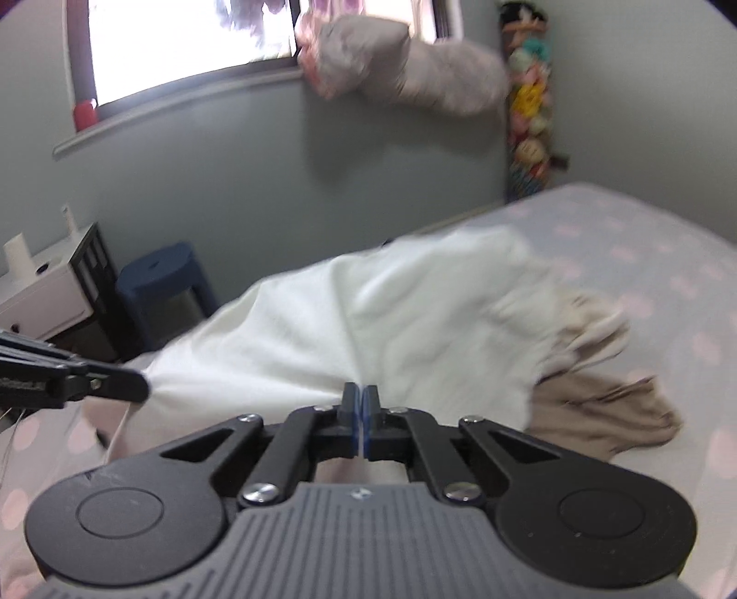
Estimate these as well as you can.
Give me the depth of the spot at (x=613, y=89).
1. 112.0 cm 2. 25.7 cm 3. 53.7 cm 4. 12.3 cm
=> 1. 112.0 cm
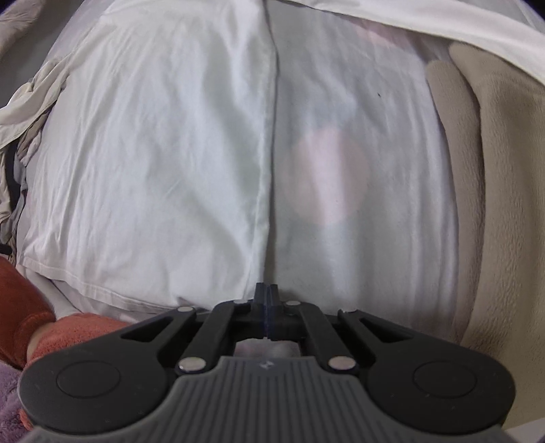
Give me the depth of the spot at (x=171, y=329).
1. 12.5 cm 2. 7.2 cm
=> 2. 7.2 cm
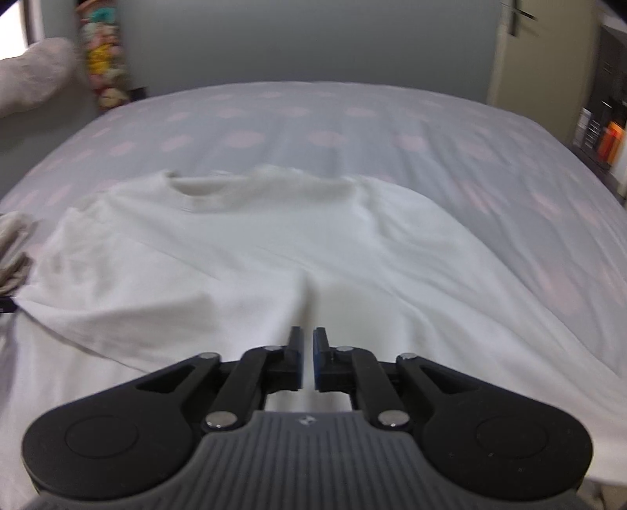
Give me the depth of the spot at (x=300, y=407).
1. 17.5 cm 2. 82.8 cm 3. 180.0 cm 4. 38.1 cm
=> 1. 17.5 cm
